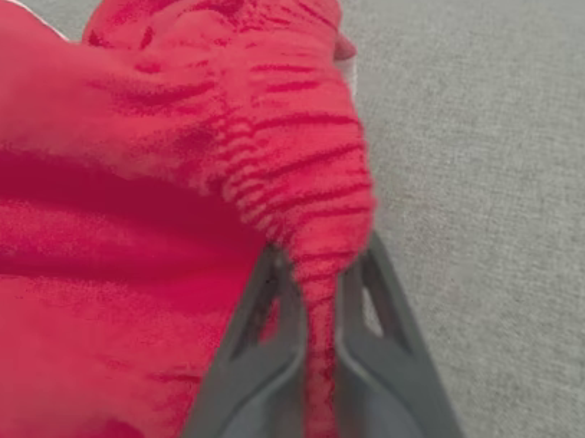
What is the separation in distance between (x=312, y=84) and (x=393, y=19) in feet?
0.600

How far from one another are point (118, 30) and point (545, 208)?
127 millimetres

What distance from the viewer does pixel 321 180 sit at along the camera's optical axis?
0.345 feet

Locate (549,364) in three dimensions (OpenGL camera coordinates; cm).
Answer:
(6.1, -3.5, -16.9)

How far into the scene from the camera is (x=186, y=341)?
12.1 centimetres

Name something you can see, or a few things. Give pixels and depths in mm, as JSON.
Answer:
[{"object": "elastic waistband", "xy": [298, 173], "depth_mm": 108}]

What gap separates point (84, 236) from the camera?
132 mm

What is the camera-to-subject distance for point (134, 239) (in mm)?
130

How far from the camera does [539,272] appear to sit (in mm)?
187

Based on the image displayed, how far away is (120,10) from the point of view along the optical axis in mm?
178

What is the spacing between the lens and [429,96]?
0.244 m

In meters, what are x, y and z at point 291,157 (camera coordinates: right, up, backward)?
(0.000, 0.009, -0.108)

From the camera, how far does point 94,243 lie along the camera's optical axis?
5.18 inches

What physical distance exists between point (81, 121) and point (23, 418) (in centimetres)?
5.1
